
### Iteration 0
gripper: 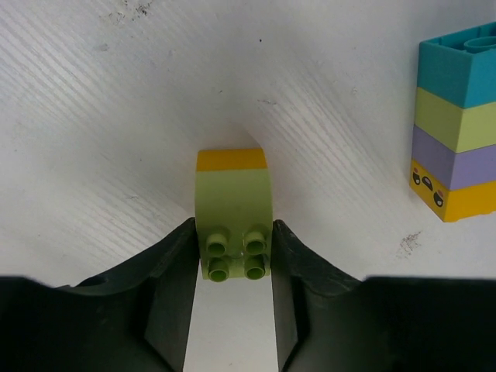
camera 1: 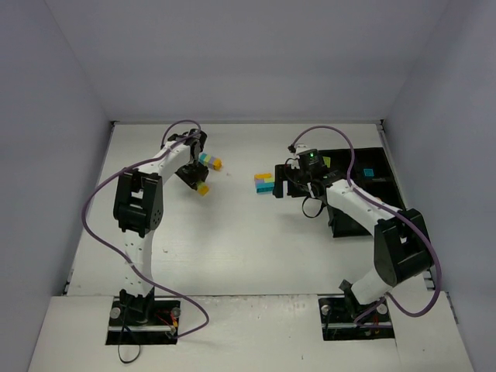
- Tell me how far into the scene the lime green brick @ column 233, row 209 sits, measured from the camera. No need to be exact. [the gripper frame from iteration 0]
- About 12 centimetres.
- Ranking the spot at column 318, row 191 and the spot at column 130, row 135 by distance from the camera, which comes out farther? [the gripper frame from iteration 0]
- The spot at column 318, row 191.

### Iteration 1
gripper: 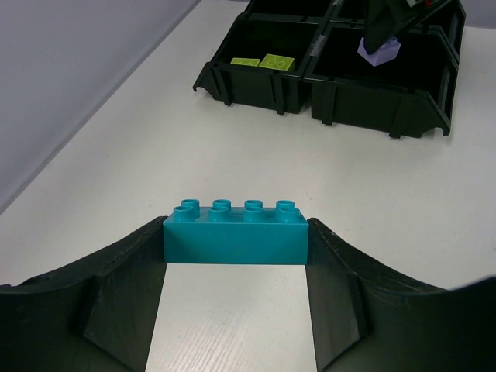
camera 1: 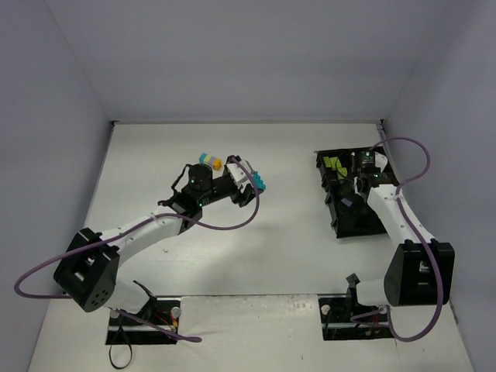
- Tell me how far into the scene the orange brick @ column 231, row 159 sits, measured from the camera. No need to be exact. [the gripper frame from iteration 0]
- About 14 centimetres.
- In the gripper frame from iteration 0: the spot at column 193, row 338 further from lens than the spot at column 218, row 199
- Yes.
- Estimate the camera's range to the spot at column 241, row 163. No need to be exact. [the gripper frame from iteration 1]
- About 42 centimetres.
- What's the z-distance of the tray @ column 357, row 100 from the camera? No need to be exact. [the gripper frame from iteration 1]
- About 37 centimetres.
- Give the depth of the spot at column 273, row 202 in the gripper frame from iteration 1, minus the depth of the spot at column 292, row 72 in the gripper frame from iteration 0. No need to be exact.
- 25 centimetres.
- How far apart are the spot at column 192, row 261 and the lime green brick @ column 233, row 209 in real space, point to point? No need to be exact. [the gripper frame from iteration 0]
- About 3 centimetres.
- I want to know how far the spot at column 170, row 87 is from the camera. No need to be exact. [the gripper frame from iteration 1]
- About 53 centimetres.
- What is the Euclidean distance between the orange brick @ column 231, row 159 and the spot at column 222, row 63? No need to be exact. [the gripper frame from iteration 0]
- About 4 centimetres.
